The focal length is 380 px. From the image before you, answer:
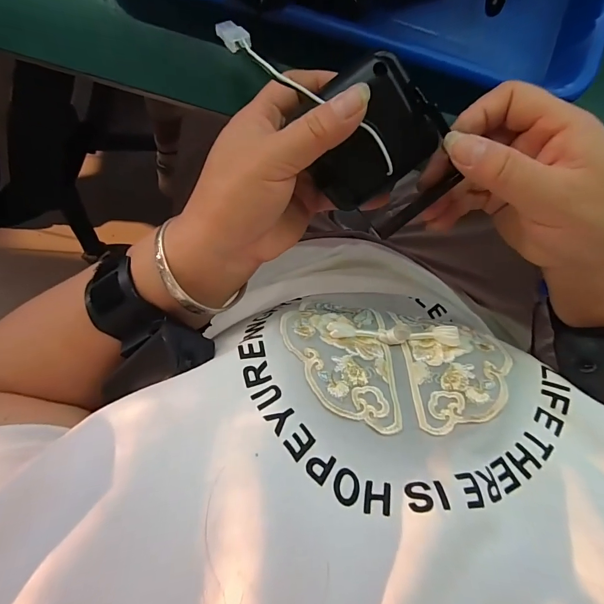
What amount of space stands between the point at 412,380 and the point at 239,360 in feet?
0.303

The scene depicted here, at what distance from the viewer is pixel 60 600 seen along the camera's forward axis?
12.2 cm

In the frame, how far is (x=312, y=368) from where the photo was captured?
0.196 meters

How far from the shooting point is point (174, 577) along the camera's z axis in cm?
13.2

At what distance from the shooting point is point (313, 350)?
20.4 centimetres

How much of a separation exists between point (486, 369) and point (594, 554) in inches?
3.21

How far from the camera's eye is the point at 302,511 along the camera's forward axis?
0.151m

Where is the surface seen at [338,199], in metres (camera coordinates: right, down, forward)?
(0.021, -0.060, 0.214)

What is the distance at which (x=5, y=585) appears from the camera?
128 mm

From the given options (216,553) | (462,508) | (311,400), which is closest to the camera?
(216,553)

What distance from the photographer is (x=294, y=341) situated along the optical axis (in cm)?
20.6

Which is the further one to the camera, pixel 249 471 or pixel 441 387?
pixel 441 387

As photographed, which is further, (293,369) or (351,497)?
(293,369)

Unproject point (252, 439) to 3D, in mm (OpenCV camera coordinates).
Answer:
(-20, 56, 164)

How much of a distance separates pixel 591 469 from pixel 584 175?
13.7 cm

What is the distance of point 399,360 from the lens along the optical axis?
0.704 ft

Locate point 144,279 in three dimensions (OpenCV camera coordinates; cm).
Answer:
(-8.8, -1.3, 21.1)

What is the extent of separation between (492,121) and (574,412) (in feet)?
0.513

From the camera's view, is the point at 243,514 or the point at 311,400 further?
the point at 311,400

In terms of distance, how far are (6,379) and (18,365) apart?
11mm

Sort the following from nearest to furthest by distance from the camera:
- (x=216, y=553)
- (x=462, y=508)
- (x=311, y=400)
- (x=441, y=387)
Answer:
1. (x=216, y=553)
2. (x=462, y=508)
3. (x=311, y=400)
4. (x=441, y=387)

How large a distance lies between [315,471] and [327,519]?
0.018m

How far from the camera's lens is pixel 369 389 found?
0.649 feet
